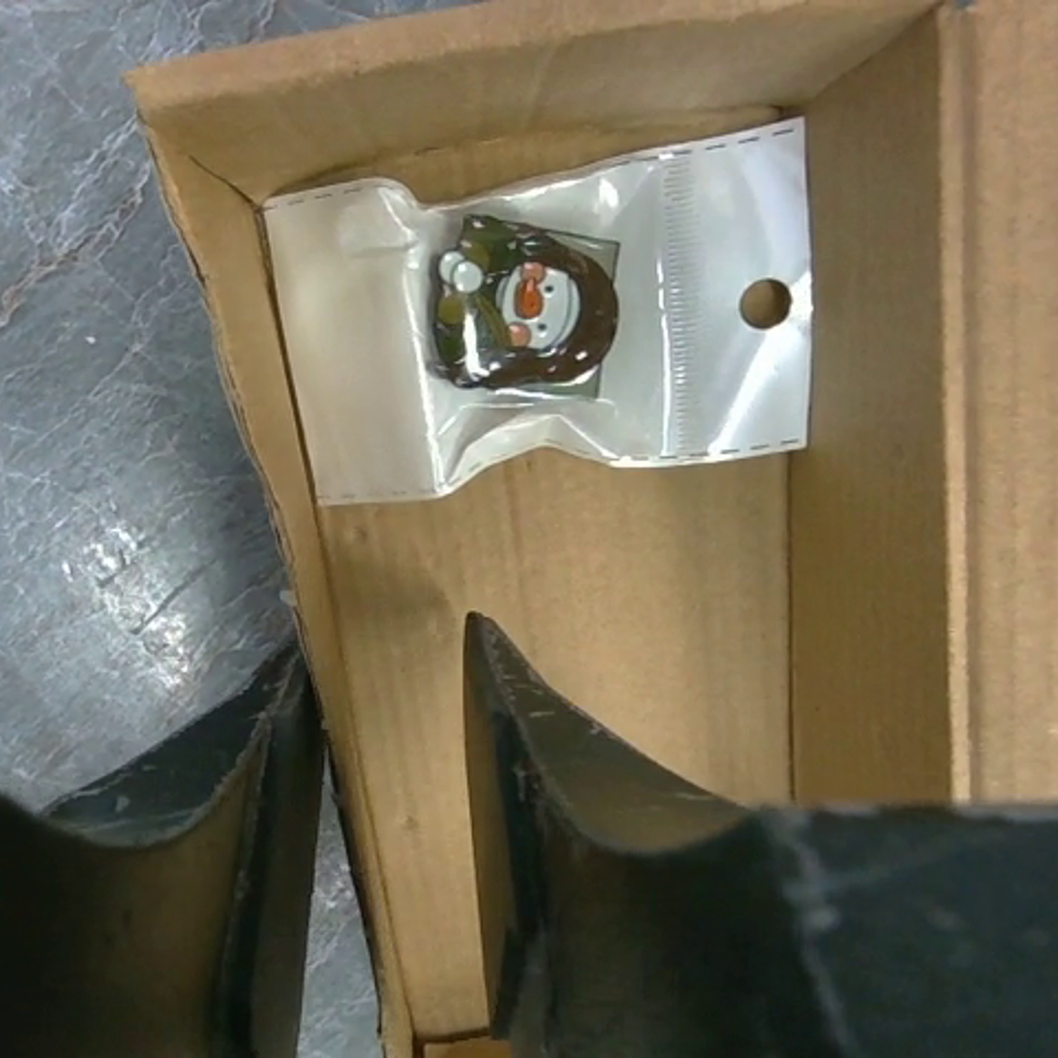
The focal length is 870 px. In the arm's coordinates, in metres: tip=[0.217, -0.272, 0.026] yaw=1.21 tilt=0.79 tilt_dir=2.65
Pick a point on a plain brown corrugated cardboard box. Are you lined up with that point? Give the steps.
Plain brown corrugated cardboard box: pixel (849, 618)
Where the gripper would land if lowered vertically: (385, 631)
Error right in the image ≈ 0.075 m
Error up in the image ≈ 0.005 m
Image right, in the arm's axes = (cos(yaw), sin(yaw)) = (cos(1.21), sin(1.21)) = (0.353, 0.936)
Image up, in the arm's axes = (-sin(yaw), cos(yaw)) = (-0.936, 0.353)
Move = error right × image right + error up × image up = 0.075 × (0.353, 0.936) + 0.005 × (-0.936, 0.353) = (0.022, 0.072) m
Goal = tip + move = (0.217, -0.272) + (0.022, 0.072) = (0.239, -0.200) m
Distance to move = √(0.022² + 0.072²) = 0.075 m
Lined up (within 0.02 m)? 0.075 ≥ 0.02, so no
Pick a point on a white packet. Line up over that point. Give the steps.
White packet: pixel (565, 309)
Where the gripper would land if lowered vertically: (385, 631)
Error right in the image ≈ 0.028 m
Error up in the image ≈ 0.056 m
Image right, in the arm's axes = (cos(yaw), sin(yaw)) = (cos(1.21), sin(1.21)) = (0.353, 0.936)
Image up, in the arm's axes = (-sin(yaw), cos(yaw)) = (-0.936, 0.353)
Move = error right × image right + error up × image up = 0.028 × (0.353, 0.936) + 0.056 × (-0.936, 0.353) = (-0.043, 0.046) m
Goal = tip + move = (0.217, -0.272) + (-0.043, 0.046) = (0.174, -0.226) m
Distance to move = √((-0.043)² + 0.046²) = 0.063 m
Lined up before the move (within 0.02 m)? 0.063 ≥ 0.02, so no
